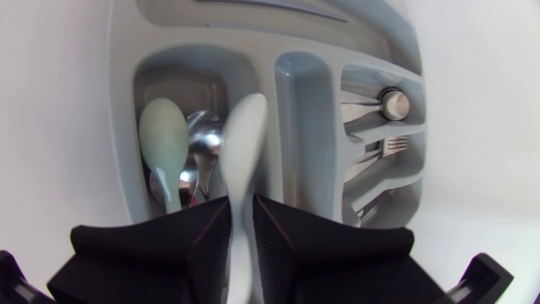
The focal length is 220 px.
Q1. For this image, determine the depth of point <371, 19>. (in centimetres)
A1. 22.5

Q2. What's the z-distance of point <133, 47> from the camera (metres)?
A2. 0.067

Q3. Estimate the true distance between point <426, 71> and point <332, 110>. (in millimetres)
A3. 493

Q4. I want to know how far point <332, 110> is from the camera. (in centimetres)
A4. 12.9

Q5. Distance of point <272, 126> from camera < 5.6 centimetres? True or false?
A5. False.

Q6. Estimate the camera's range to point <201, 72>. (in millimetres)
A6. 107

